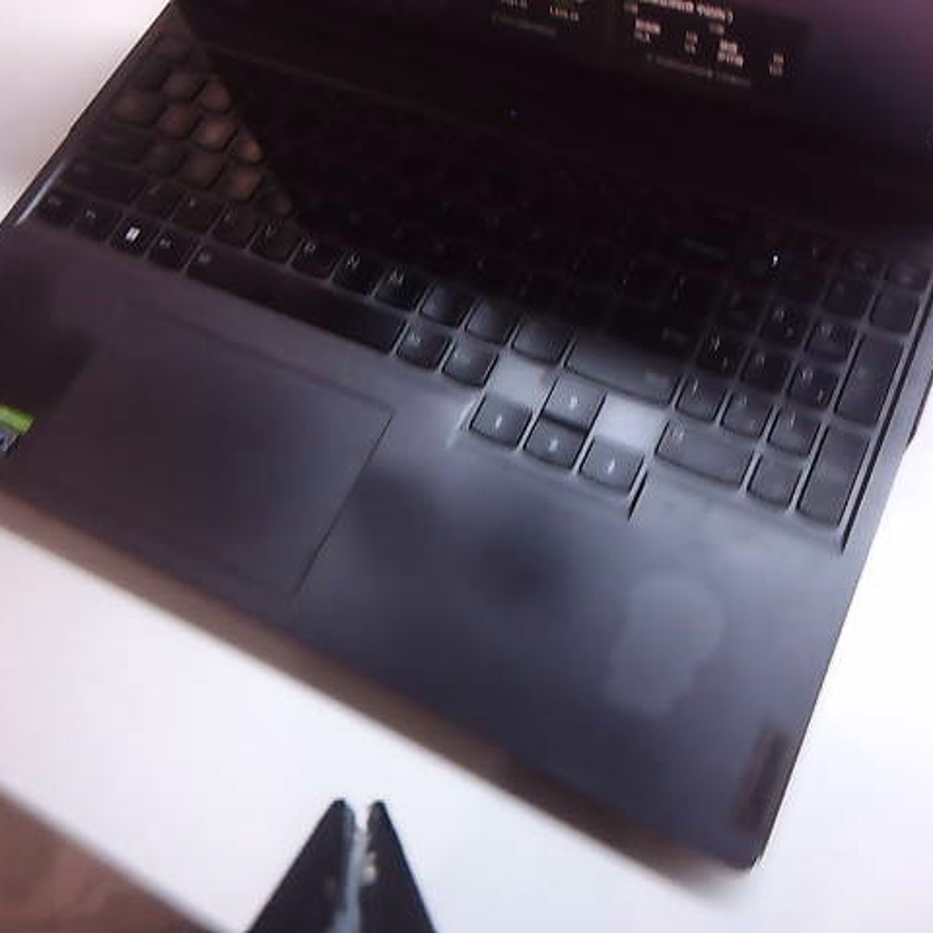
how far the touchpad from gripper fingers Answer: 0.237 m away.
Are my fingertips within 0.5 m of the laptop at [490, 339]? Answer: Yes.
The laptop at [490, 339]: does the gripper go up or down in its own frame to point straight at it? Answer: It's down in the gripper's frame.
